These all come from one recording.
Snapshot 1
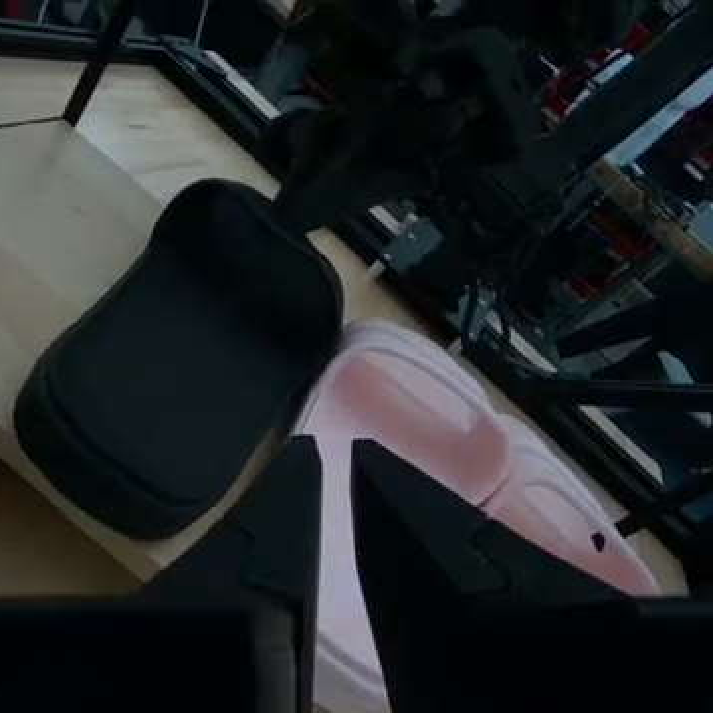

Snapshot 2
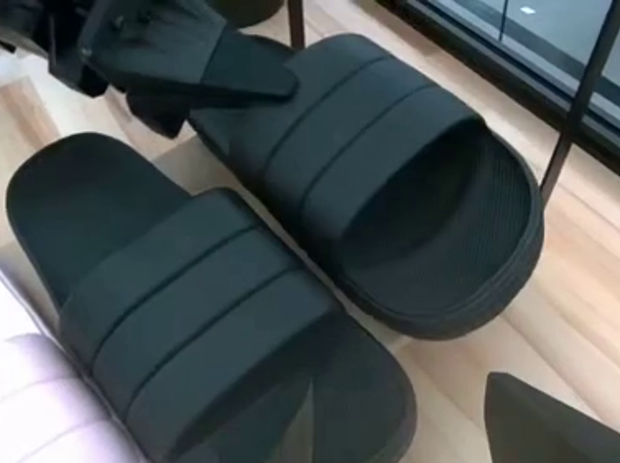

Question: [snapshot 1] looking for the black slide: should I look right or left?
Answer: left

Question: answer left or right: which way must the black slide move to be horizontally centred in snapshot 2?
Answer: left

